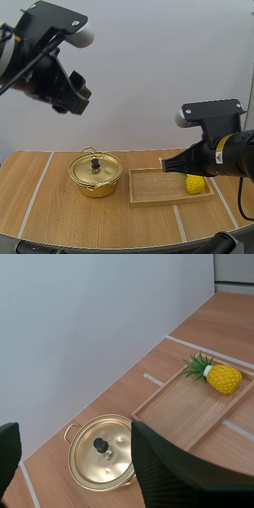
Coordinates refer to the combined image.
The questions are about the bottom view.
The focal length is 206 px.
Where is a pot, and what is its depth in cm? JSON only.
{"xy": [104, 457], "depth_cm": 42.2}
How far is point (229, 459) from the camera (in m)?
0.39
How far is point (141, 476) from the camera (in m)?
0.10
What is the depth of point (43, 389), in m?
0.53
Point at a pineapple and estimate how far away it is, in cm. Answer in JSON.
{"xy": [223, 378], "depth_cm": 44.1}
